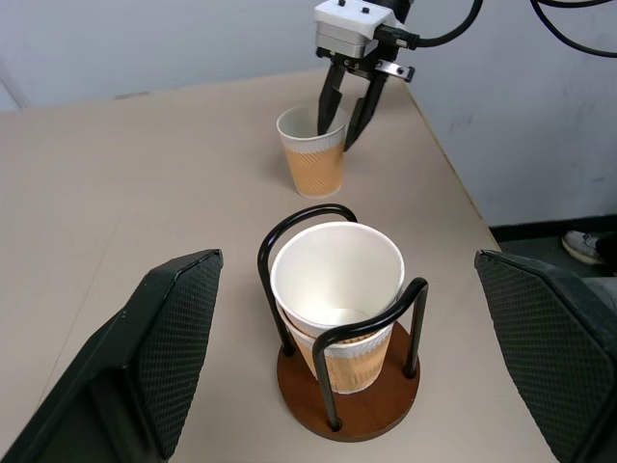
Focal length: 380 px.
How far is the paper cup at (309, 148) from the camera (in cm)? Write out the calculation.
Physical span ~ 9.8 cm
Edges: (306, 196), (313, 104)
Apparent span = sqrt((313 - 306)**2 + (196 - 104)**2) = 92 px
Depth = focal length * physical span / apparent span = 380 * 9.8 / 92 = 40.5 cm
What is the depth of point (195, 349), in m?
0.08
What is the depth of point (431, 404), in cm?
25.8
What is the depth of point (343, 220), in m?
0.39
